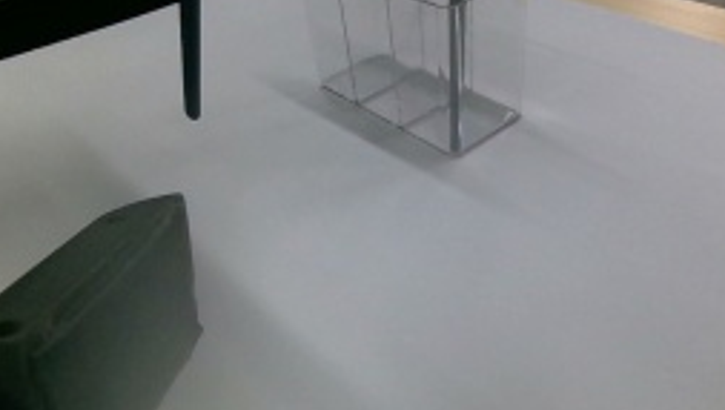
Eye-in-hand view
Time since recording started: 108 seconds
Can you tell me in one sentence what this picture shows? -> A clear, see-through container with dividers stands on a plain pale surface, with dark gripper parts at the left edge of the view.
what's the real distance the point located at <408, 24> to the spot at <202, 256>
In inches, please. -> Best guess: 5.8 inches.
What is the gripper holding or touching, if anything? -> Nothing that I can see
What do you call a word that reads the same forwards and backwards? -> A palindrome
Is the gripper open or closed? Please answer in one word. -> Open
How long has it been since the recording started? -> It has been 108 seconds since the recording started.
